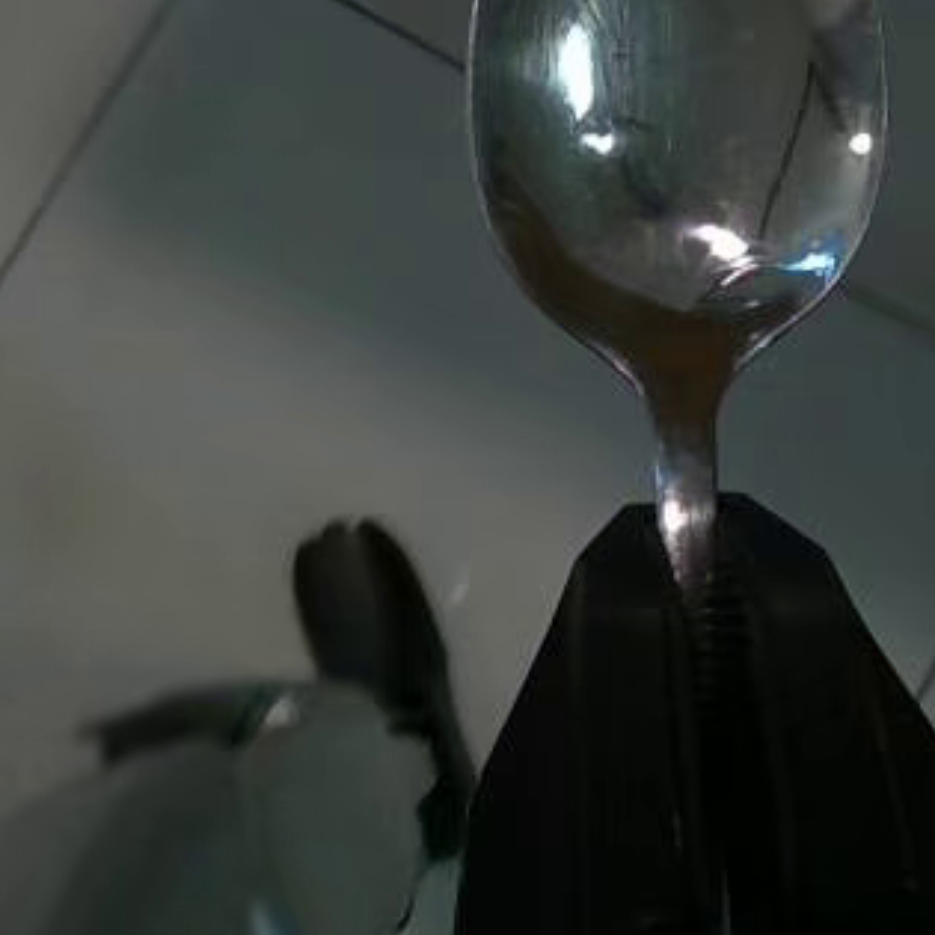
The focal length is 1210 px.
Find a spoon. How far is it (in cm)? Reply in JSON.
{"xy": [675, 31], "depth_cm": 11.5}
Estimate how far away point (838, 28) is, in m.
0.116
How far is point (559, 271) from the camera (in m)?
0.120
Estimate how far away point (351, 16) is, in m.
0.730
